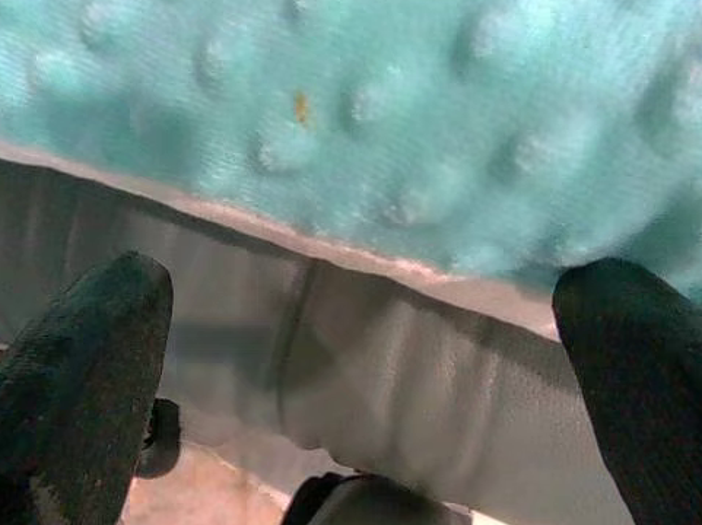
**Camera distance of the spot at pixel x=151, y=218? Don't use digits.**
nineteen centimetres

**Depth check: which is nearer the camera, the spot at pixel x=210, y=298 or the spot at pixel x=19, y=111?**
the spot at pixel x=19, y=111

**From the camera, how far is the spot at pixel x=101, y=250? Don't use digits.**
nineteen centimetres

**For the log: distance between the spot at pixel x=199, y=101 and the spot at pixel x=101, y=250? Don't use digits.**
twelve centimetres

